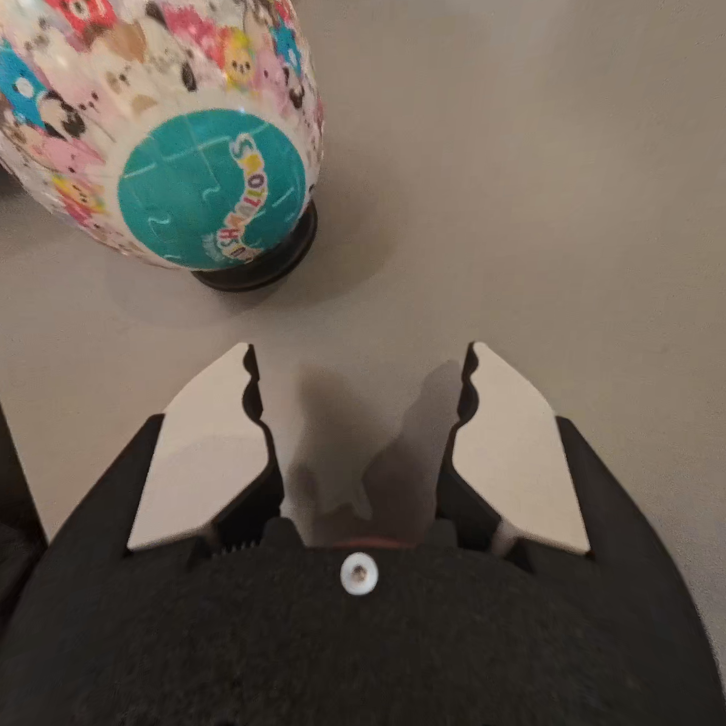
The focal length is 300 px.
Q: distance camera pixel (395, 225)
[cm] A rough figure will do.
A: 19 cm
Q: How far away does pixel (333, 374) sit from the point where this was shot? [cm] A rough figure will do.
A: 16 cm
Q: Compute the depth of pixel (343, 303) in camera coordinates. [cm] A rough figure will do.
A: 17 cm
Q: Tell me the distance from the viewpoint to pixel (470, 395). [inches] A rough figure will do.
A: 4 in
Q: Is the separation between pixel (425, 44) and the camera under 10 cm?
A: no
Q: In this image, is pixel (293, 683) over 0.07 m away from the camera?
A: no
